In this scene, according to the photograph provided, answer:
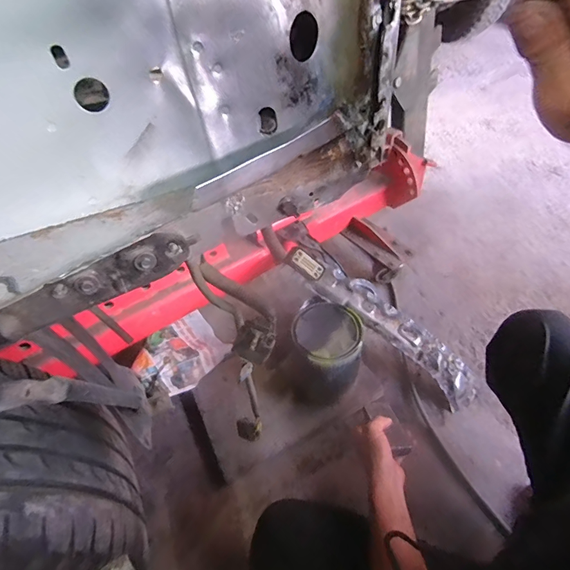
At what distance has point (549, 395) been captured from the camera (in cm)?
58.5

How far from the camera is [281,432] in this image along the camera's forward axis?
0.881 m

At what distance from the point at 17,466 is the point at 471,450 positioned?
0.852 meters

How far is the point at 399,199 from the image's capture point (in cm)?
125.8

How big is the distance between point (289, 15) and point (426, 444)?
33.31 inches

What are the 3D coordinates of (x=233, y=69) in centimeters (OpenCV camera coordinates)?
(-3.7, -15.2, 26.2)

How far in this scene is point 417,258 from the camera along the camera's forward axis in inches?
49.81

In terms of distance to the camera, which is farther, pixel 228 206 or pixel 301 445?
pixel 301 445

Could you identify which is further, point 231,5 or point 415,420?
point 415,420

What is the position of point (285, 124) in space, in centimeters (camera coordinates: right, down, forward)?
(0.0, -13.2, 30.3)

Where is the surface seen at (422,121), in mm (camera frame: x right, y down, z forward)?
(428, -510, 1150)

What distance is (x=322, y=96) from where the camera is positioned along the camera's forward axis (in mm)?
315

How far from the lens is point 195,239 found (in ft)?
1.086

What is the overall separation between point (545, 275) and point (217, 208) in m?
1.251

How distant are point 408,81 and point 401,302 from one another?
645 millimetres

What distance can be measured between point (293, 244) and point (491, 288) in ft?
2.137

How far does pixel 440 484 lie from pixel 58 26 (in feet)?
3.043

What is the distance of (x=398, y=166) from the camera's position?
119.4 cm

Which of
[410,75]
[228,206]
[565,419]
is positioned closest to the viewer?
[228,206]

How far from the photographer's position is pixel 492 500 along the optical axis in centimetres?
75.2

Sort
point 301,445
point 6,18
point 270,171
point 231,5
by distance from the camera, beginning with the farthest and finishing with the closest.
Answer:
point 301,445 > point 270,171 > point 231,5 > point 6,18

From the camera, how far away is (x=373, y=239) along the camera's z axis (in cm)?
124.4

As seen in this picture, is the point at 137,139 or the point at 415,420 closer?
the point at 137,139
